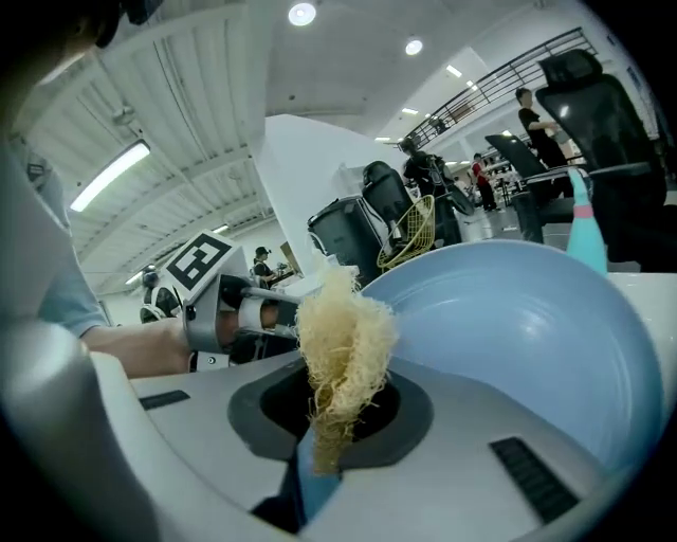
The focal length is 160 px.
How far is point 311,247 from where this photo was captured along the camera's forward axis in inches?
71.84

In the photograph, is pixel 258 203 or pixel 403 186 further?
pixel 258 203

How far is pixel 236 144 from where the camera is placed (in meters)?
1.750

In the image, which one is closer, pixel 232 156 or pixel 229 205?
pixel 232 156

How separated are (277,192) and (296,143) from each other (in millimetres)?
1699

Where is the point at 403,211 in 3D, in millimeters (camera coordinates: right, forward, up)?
(522, 1165, 447)

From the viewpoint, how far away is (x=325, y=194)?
2714mm

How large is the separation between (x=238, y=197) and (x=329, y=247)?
3069 millimetres

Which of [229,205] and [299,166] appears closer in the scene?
[299,166]

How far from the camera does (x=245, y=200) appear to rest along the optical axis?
135.44 inches

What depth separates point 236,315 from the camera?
113 millimetres

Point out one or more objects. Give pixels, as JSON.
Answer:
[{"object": "teal bottle", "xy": [584, 228]}]

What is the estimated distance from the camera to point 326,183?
2725 millimetres

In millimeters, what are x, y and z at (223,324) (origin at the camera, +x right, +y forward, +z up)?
(-88, 105, -44)

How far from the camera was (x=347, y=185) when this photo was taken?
2703 mm

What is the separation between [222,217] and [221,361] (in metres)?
4.343

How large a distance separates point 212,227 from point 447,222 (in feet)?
14.643

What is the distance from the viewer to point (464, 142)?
11.077 feet
